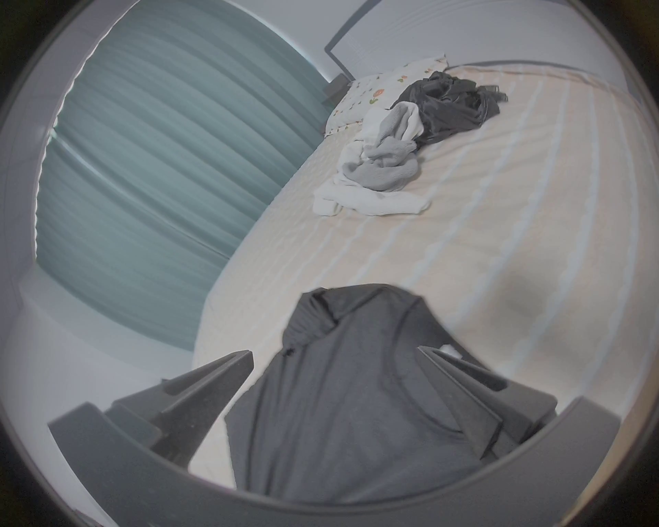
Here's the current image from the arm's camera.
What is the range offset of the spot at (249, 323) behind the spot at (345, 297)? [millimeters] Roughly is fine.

Roughly 222 mm farther from the camera.

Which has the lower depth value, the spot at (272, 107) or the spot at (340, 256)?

The spot at (340, 256) is closest.

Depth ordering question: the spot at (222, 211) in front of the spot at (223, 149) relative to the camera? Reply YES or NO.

NO.

